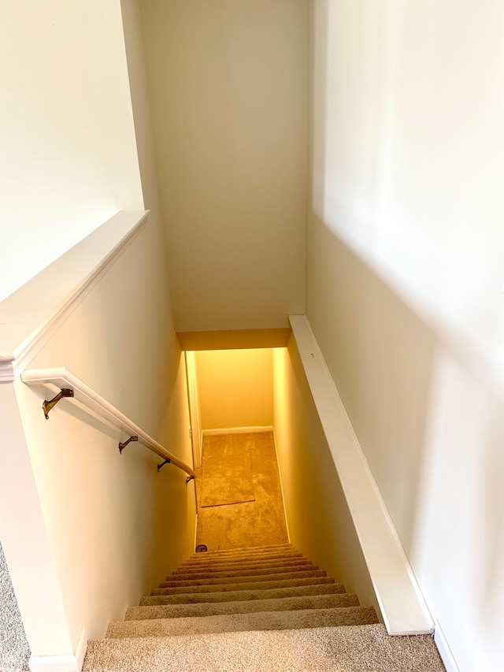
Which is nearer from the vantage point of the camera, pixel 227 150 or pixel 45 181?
pixel 45 181

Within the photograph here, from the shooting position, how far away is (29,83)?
2.74 m

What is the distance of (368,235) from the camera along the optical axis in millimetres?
2068

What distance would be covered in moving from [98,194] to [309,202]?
4.95ft

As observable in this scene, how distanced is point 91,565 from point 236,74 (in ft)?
10.2

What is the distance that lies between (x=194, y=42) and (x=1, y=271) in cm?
200

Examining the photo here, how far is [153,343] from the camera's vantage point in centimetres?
307

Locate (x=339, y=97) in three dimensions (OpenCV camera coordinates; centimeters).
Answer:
(45, -122, 244)

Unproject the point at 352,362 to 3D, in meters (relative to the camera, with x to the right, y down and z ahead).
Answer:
(0.52, 0.14, 2.48)

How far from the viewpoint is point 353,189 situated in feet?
7.46

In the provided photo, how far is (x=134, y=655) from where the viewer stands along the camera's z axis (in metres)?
1.43

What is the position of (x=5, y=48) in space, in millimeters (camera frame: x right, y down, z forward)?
(-1381, -1614, 2684)

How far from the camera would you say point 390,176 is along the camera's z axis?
1.74m

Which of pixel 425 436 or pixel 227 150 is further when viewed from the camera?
pixel 227 150

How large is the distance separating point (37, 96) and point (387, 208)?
2195 mm

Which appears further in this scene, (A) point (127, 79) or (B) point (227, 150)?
(B) point (227, 150)

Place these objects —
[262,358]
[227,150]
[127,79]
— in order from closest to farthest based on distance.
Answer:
1. [127,79]
2. [227,150]
3. [262,358]

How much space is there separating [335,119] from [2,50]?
1.91 m

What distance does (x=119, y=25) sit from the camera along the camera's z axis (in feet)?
8.49

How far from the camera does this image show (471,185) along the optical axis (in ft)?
3.75

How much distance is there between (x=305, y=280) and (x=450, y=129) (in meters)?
2.69

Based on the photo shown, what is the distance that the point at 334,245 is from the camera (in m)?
2.79

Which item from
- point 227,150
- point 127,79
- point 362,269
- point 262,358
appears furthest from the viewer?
point 262,358
